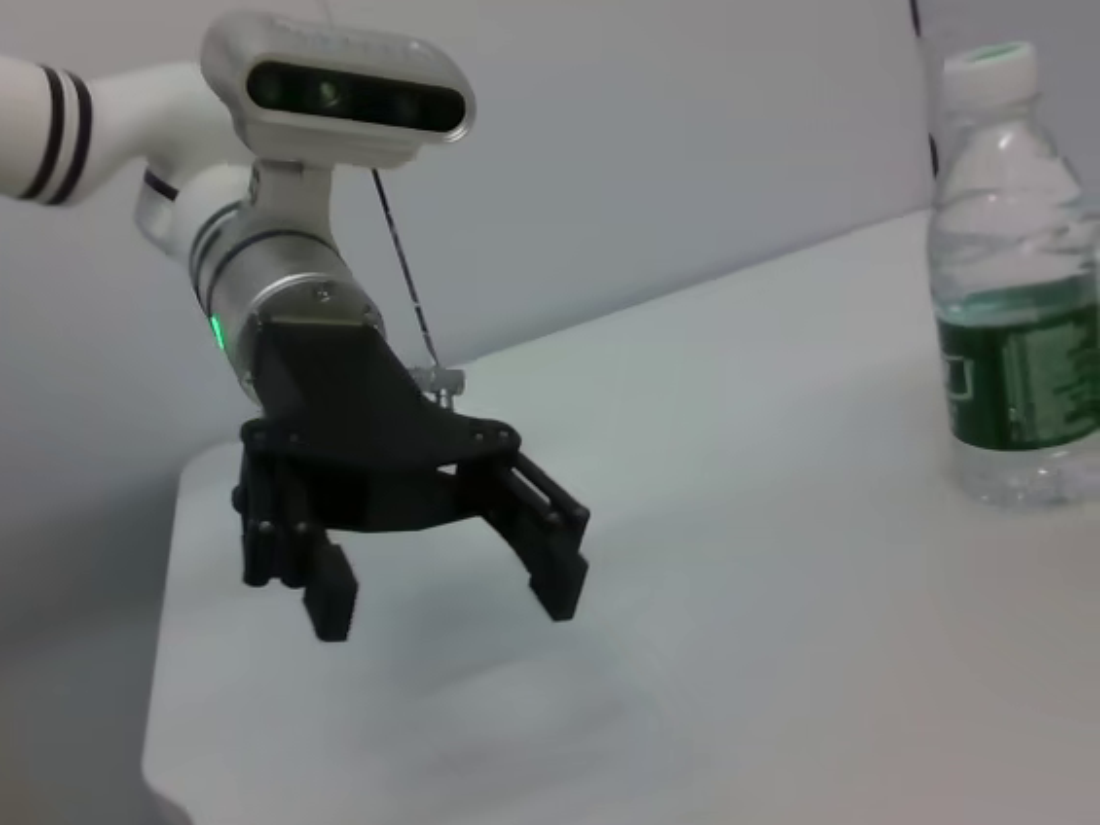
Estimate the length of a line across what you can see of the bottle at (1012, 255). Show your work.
True size ≈ 18.1 cm
Edges: (1001, 46), (1026, 506)
Size in pixels = √((1026 - 1001)² + (506 - 46)²) = 461 px
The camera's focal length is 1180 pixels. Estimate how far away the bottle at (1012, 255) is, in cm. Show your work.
Distance from the camera = focal length × true size / size in pixels = 1180 × 18.1 / 461 = 46.3 cm
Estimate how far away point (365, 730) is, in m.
0.462
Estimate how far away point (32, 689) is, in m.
0.883
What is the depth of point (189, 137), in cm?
50.0
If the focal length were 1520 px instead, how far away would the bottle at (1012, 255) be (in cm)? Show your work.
Distance from the camera = focal length × true size / size in pixels = 1520 × 18.1 / 461 = 59.7 cm
